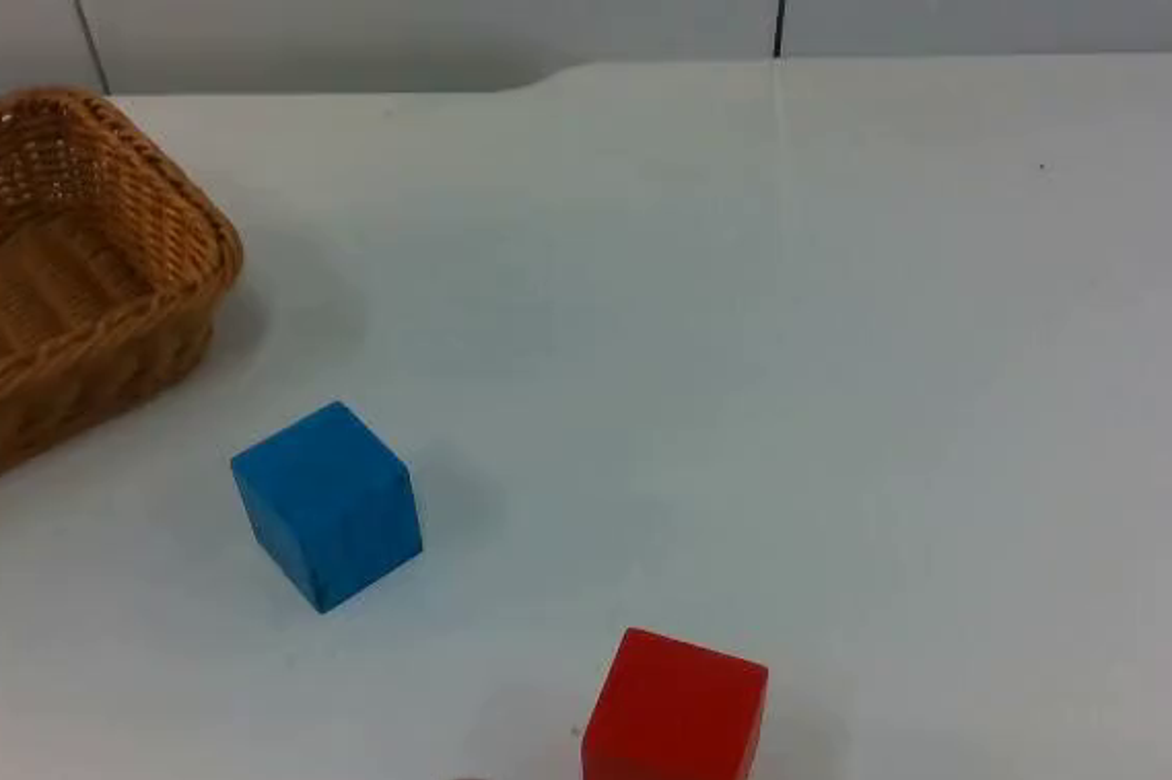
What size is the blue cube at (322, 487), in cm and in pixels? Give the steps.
Actual size ≈ 6.8 cm
Edges: (285, 428), (378, 578)
Size in pixels = √((378 − 285)² + (578 − 428)²) = 176 px
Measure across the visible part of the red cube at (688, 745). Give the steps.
Actual size ≈ 5.1 cm
Edges: (592, 717), (750, 764)
Size in pixels = √((750 − 592)² + (764 − 717)²) = 165 px
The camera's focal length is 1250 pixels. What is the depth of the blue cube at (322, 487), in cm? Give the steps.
Distance = focal length × actual size / size in pixels = 1250 × 6.8 / 176 = 48.3 cm
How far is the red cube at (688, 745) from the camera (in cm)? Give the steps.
Distance = focal length × actual size / size in pixels = 1250 × 5.1 / 165 = 38.6 cm
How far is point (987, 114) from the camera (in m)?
0.689
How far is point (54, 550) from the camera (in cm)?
50.9
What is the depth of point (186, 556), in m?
0.504
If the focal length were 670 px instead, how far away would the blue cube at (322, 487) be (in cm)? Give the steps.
Distance = focal length × actual size / size in pixels = 670 × 6.8 / 176 = 25.9 cm
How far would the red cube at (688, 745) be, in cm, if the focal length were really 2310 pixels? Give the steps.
Distance = focal length × actual size / size in pixels = 2310 × 5.1 / 165 = 71.4 cm
